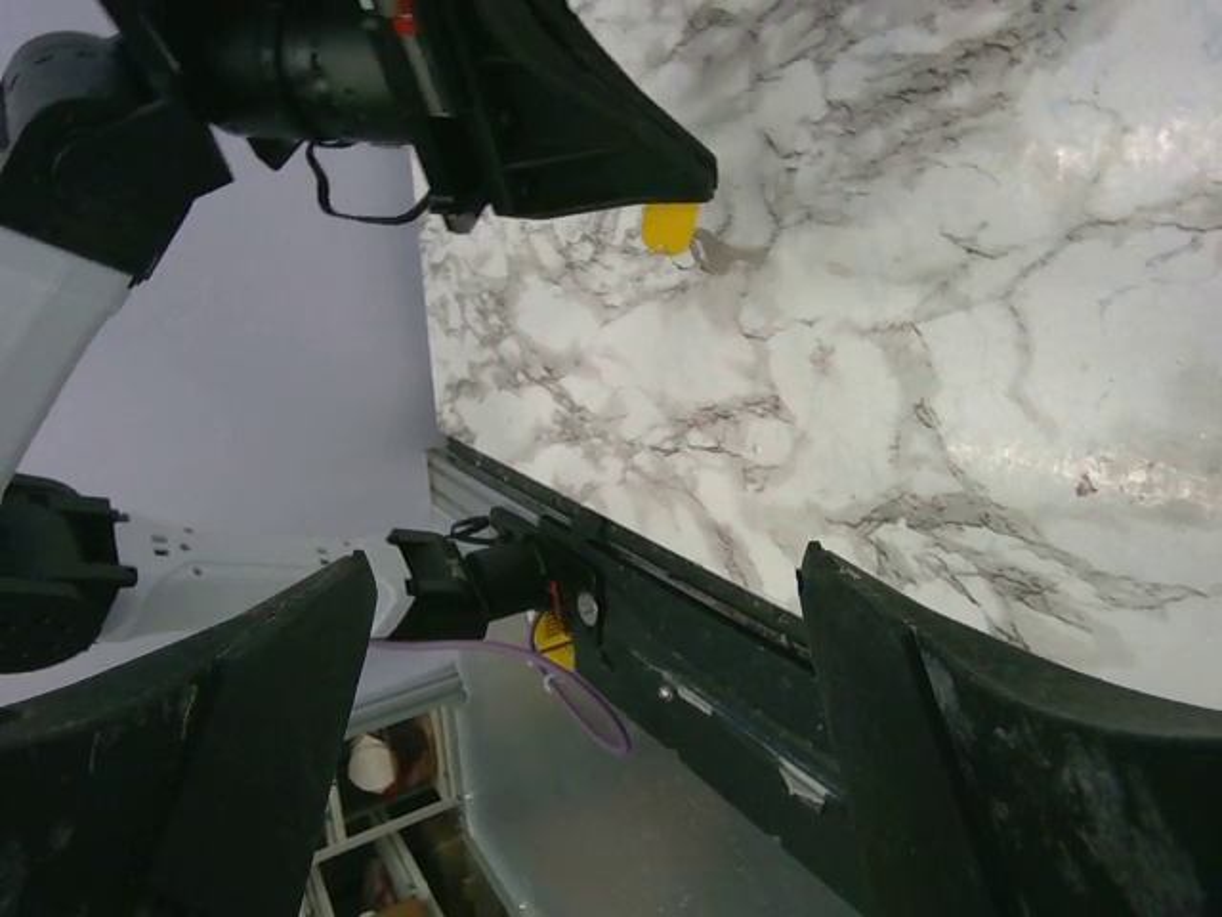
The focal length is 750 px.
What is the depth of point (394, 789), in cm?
253.1
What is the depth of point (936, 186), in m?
0.294
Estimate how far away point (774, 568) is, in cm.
41.7
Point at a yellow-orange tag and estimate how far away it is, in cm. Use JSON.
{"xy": [669, 230], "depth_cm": 31.0}
